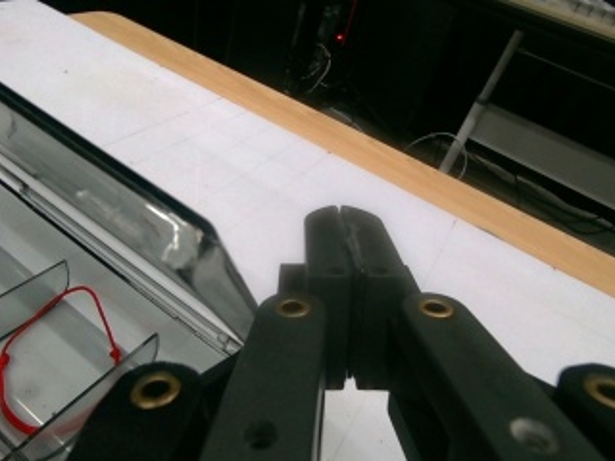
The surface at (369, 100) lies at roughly 70.5 in from the camera.
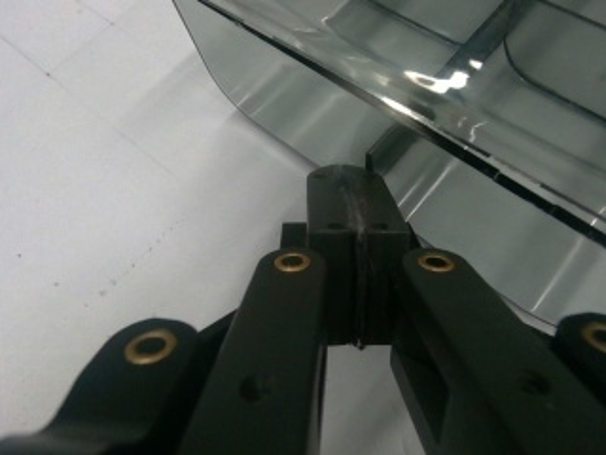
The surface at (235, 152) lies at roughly 5.1 in from the camera.
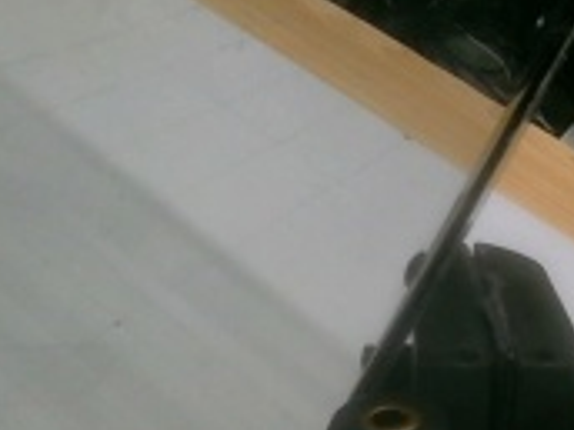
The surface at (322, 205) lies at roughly 10.5 in from the camera.
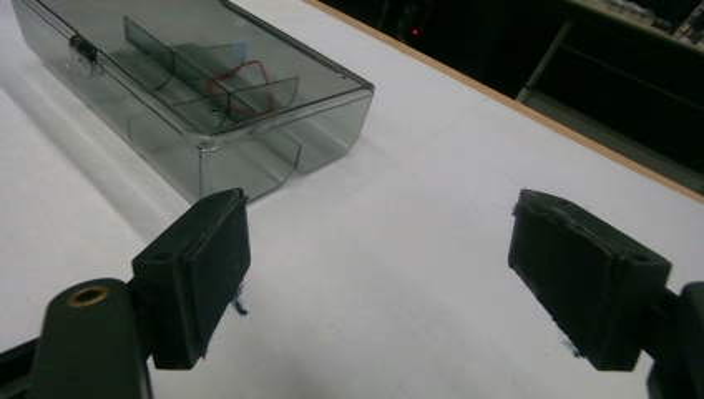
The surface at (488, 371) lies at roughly 6.1 in from the camera.
